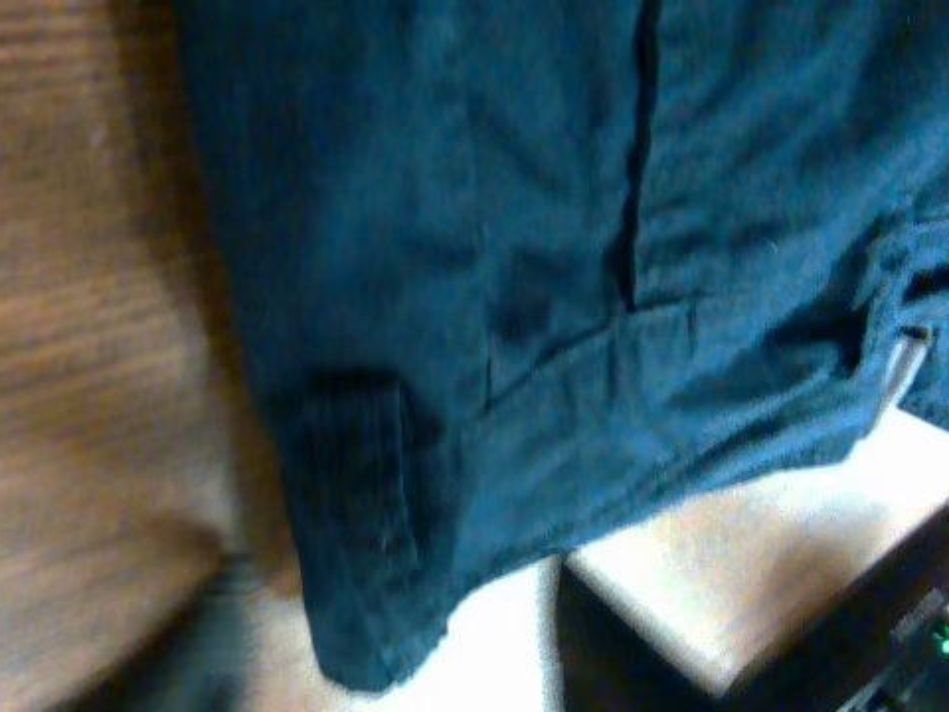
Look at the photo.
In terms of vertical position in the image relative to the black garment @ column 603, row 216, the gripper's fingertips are further down.
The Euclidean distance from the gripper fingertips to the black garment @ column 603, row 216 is 6.4 cm.
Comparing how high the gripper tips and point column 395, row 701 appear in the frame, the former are higher.
